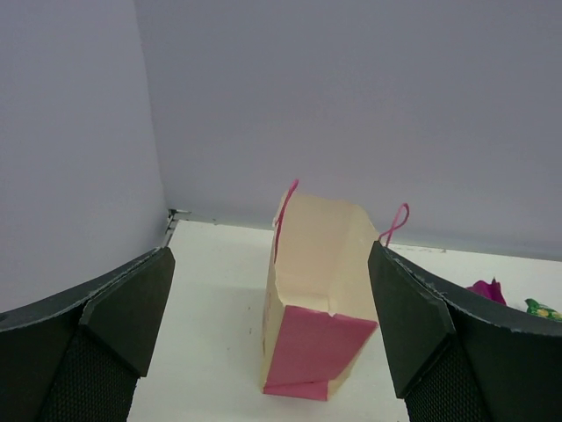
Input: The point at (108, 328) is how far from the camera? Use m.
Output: I'd estimate 0.093m.
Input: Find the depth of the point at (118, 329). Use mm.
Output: Roughly 99mm from the viewpoint.
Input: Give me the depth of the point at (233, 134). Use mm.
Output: 727mm, roughly.
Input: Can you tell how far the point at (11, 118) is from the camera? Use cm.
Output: 35.3cm from the camera.
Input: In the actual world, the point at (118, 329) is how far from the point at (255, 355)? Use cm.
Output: That's roughly 55.1cm.
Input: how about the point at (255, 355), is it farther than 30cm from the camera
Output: yep
